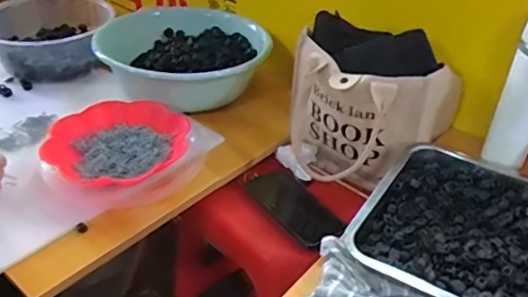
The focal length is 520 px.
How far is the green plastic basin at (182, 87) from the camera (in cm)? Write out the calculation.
Edges: (93, 36), (263, 61)
Actual span ≈ 31.6 cm
Span in pixels = √((263 − 93)² + (61 − 36)²) = 172 px
Distance from the camera = focal length × actual span / span in pixels = 520 × 31.6 / 172 = 95.5 cm
